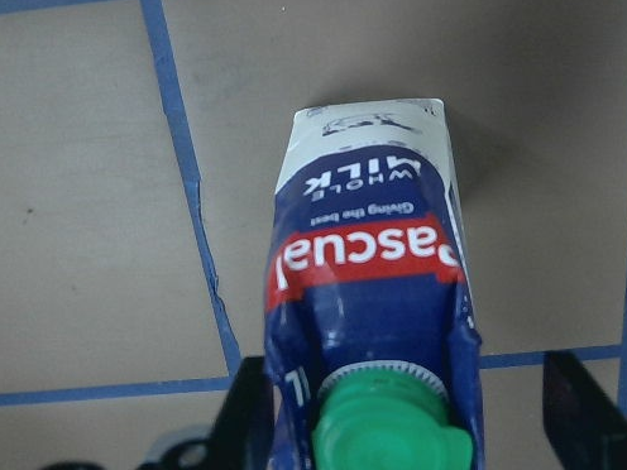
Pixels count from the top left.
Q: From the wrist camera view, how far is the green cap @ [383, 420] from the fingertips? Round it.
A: 0.04 metres
